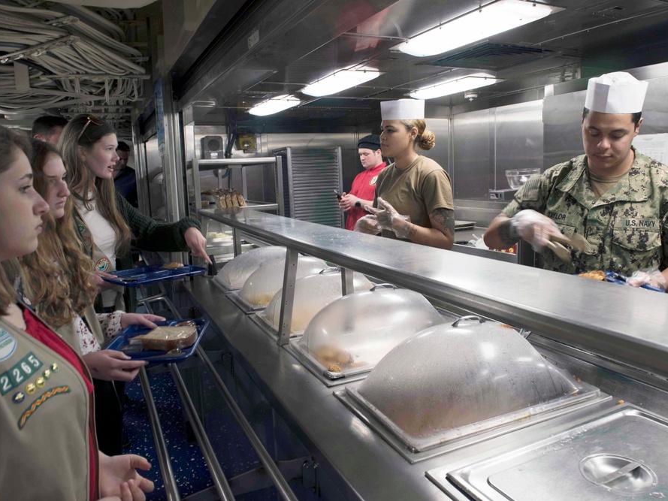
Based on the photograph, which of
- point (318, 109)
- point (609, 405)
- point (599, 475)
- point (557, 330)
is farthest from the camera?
point (318, 109)

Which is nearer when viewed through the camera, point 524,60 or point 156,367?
point 156,367

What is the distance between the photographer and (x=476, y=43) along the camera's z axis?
3.22m

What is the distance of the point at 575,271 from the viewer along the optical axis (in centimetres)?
203

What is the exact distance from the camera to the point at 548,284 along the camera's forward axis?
916mm

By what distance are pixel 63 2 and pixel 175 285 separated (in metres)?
1.70

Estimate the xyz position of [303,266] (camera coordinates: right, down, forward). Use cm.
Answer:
(-14, 7, 229)

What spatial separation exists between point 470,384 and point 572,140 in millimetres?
2984

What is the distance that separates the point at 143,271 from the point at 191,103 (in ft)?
5.09

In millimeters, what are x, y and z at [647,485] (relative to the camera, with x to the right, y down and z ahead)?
(555, 417, 896)

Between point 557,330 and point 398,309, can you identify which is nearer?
point 557,330

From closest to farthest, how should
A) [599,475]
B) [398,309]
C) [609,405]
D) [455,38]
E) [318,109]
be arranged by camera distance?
1. [599,475]
2. [609,405]
3. [398,309]
4. [455,38]
5. [318,109]

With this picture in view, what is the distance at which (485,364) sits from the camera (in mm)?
1180

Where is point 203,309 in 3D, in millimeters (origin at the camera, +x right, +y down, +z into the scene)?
(-623, 279, 2416)

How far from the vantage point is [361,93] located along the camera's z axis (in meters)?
4.91

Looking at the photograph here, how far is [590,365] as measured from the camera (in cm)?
138

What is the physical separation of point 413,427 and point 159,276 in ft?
5.52

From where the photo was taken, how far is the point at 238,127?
20.4ft

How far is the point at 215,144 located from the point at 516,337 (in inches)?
209

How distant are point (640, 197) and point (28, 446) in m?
2.04

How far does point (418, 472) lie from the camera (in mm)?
1005

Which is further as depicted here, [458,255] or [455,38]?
[455,38]

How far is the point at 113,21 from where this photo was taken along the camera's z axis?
13.7 feet
